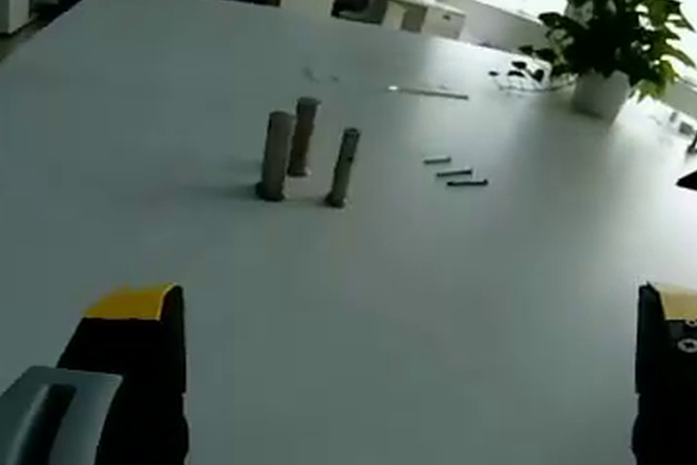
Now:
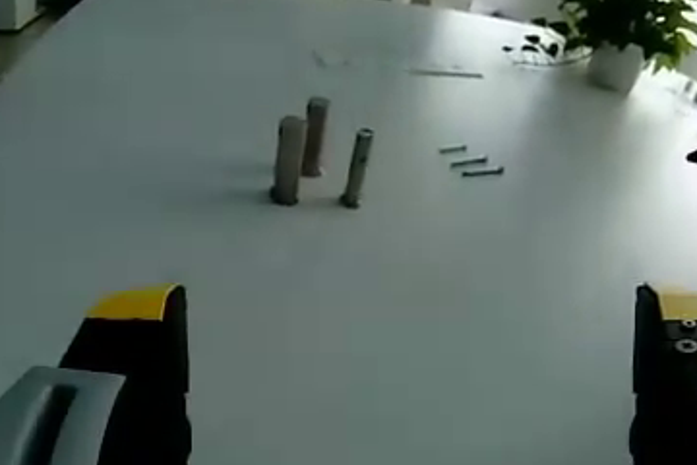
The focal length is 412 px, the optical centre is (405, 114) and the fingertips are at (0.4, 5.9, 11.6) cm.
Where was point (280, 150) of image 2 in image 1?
[268, 145]
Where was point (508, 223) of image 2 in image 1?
[495, 233]
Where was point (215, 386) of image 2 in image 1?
[211, 380]
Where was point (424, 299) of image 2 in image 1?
[410, 298]
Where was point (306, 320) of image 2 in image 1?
[291, 311]
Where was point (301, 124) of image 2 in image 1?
[289, 120]
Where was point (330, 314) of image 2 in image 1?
[315, 307]
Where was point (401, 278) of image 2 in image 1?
[386, 276]
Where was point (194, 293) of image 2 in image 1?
[190, 292]
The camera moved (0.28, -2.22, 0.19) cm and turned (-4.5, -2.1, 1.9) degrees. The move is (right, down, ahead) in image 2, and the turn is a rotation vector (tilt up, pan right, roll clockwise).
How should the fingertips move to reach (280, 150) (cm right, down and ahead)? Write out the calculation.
Match in image 1: (268, 145)
Lens distortion: small
With the camera's turn undone = (268, 145) rotated by (4.5, 2.1, -1.9) degrees = (286, 117)
Disparity in y = 117 - 150 = -33 px
Pixels from centre = 117 - 114 = 3 px
Depth = (focal length * move down - pixels from centre * move ahead) / disparity = (412 * (-2.22) - 3 * 0.19) / (-33) = (-914.64 - 0.57) / (-33) = -915.21 / (-33) = 27.7 cm
Right of the camera ≈ -8.7 cm
Down from the camera ≈ 2.5 cm
Offset = (right, down, depth) - fingertips = (-8.7, 2.5, 27.7) - (0.4, 5.9, 11.6) = (-9.1, -3.4, 16.1) cm
Would closing now pinch that exact spot? no
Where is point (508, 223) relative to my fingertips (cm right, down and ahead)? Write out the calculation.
Match in image 1: (495, 233)
Lens distortion: small
With the camera's turn undone = (495, 233) rotated by (4.5, 2.1, -1.9) degrees = (512, 196)
Disparity in y = 196 - 223 = -27 px
Pixels from centre = 196 - 114 = 82 px
Depth = (focal length * move down - pixels from centre * move ahead) / disparity = (412 * (-2.22) - 82 * 0.19) / (-27) = (-914.64 - 15.58) / (-27) = -930.22 / (-27) = 34.5 cm
Right of the camera ≈ 9.0 cm
Down from the camera ≈ 9.6 cm
Offset = (right, down, depth) - fingertips = (9.0, 9.6, 34.5) - (0.4, 5.9, 11.6) = (8.6, 3.7, 22.9) cm
Would closing now pinch that exact spot? no
